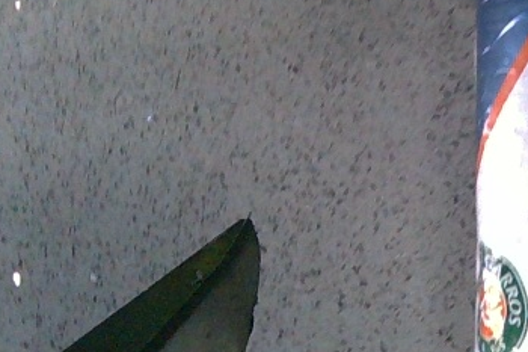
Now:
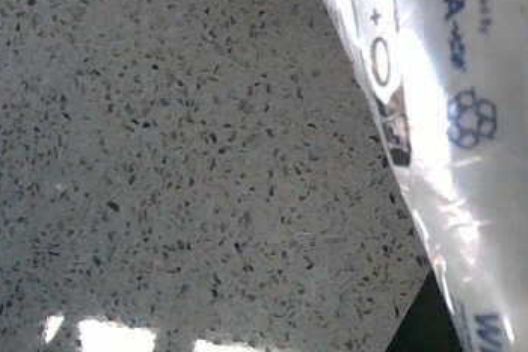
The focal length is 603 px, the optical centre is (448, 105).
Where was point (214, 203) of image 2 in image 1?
[335, 240]
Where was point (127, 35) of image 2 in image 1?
[265, 127]
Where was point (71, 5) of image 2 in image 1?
[223, 109]
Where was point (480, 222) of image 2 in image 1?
moved
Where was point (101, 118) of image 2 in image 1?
[249, 187]
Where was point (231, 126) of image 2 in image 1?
[344, 184]
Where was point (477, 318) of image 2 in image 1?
moved
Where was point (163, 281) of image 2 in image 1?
[301, 300]
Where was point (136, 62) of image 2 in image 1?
[272, 145]
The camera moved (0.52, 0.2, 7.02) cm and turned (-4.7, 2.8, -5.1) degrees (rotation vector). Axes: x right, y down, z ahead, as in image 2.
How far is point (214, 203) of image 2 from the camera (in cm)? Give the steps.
Same point in image 1: (335, 240)
Lens distortion: small
Without the rotation = (335, 240) rotated by (4.7, -2.8, 5.1) degrees = (297, 178)
Shift in x = 297 − 214 = 83 px
Pixels from centre = 297 − 448 = -151 px
Depth = (focal length × move right − pixels from centre × move ahead) / shift = (603 × 0.52 − (-151) × 7.02) / 83 = (313.56 − (-1060.02)) / 83 = 1373.58 / 83 = 16.5 cm
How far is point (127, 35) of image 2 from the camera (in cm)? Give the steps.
Same point in image 1: (265, 127)
Lens distortion: small
Without the rotation = (265, 127) rotated by (4.7, -2.8, 5.1) degrees = (233, 60)
Shift in x = 233 − 127 = 106 px
Pixels from centre = 233 − 448 = -215 px
Depth = (focal length × move right − pixels from centre × move ahead) / shift = (603 × 0.52 − (-215) × 7.02) / 106 = (313.56 − (-1509.3)) / 106 = 1822.86 / 106 = 17.2 cm
